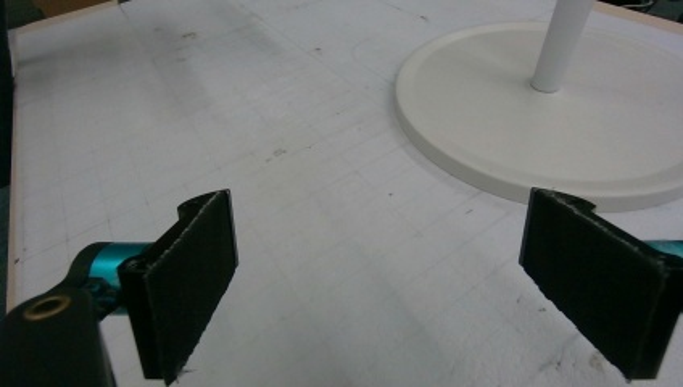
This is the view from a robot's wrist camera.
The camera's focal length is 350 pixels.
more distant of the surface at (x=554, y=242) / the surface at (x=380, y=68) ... The surface at (x=380, y=68).
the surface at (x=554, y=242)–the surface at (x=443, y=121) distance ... 15.5 cm.
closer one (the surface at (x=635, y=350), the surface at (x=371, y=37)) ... The surface at (x=635, y=350).
